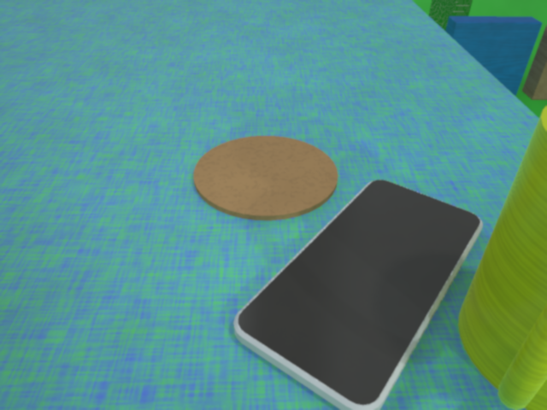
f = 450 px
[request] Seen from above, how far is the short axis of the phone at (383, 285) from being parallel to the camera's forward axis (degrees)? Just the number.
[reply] 53
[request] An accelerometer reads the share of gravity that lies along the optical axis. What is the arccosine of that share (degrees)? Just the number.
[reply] 52
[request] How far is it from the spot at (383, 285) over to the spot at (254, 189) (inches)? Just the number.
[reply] 4.5
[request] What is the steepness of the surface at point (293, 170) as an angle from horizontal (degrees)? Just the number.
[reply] 0
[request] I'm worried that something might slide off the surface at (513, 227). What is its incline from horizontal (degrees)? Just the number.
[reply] 90
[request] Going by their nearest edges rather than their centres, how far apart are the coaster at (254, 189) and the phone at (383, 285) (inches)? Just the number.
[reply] 0.6
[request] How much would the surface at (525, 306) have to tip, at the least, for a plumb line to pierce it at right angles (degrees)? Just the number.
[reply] 90
